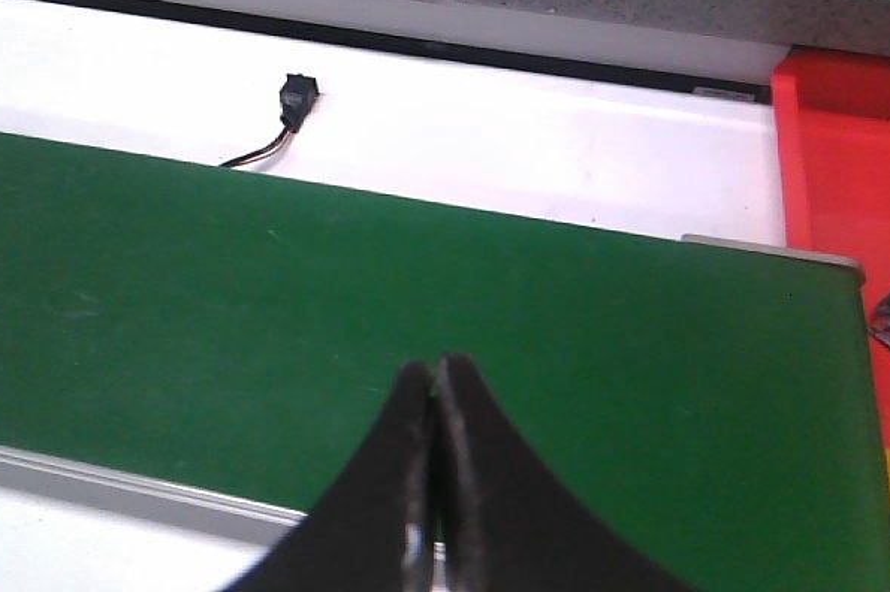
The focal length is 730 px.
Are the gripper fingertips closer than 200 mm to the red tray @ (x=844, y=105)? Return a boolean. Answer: false
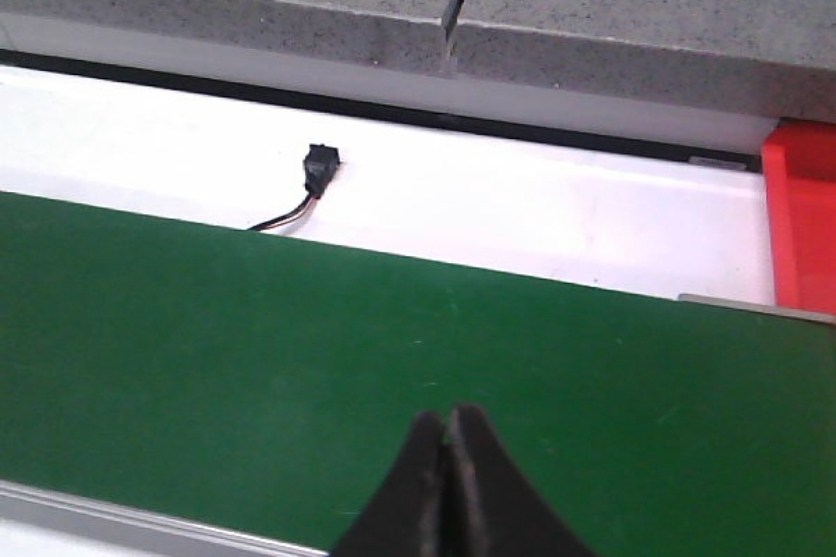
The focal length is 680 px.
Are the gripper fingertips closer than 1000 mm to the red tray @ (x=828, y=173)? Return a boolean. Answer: true
